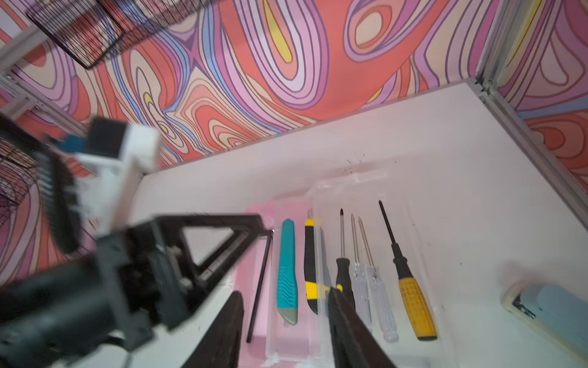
What lateral offset do the fingertips have to make up to be aligned with the hex key near (259, 287), in mm? Reply in plain English.
Answer:
44 millimeters to the left, roughly.
How far does the TCP still need to travel forward to reach the level of the hex key near (259, 287), in mm? Reply in plain English.
Answer:
About 228 millimeters, forward only.
